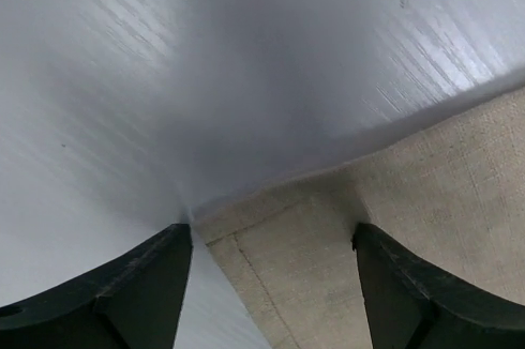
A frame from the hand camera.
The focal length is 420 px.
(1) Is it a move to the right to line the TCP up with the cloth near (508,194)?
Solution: Yes
